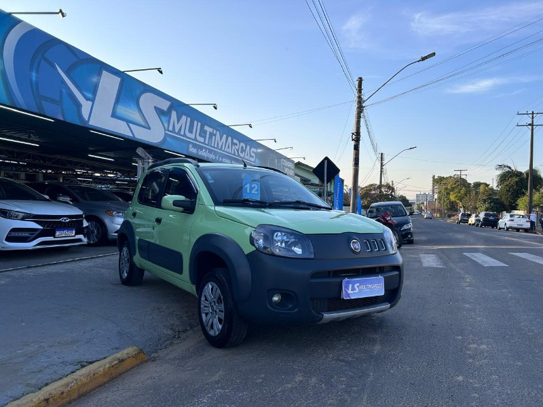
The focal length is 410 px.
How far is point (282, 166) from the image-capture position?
2384 centimetres

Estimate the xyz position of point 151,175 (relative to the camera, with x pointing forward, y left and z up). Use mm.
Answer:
(5879, 1737, 406)

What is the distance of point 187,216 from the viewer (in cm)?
438

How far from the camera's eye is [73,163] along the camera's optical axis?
19234 millimetres

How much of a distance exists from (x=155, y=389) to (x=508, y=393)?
2.61 m

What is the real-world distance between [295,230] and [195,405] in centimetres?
154

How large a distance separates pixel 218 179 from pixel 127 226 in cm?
207

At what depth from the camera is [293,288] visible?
3.36 metres

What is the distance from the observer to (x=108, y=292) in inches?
221

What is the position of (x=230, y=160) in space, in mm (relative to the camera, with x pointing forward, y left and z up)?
(17109, 1723, 1809)

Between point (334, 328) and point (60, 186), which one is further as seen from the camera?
point (60, 186)

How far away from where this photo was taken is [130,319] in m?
4.49

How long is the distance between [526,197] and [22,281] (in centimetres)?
5652

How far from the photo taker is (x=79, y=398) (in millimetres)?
2967

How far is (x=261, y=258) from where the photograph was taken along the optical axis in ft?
11.1

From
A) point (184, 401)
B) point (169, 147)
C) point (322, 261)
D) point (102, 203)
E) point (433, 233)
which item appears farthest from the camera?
point (433, 233)

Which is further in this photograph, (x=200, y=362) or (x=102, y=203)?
(x=102, y=203)

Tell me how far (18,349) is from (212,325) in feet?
5.50

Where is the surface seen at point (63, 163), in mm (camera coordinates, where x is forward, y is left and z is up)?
(18781, 9584, 1829)

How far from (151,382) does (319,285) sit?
1.54 metres

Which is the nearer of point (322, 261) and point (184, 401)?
point (184, 401)

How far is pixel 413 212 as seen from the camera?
16.4m

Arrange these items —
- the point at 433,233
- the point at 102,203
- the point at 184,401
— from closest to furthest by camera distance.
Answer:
the point at 184,401 → the point at 102,203 → the point at 433,233
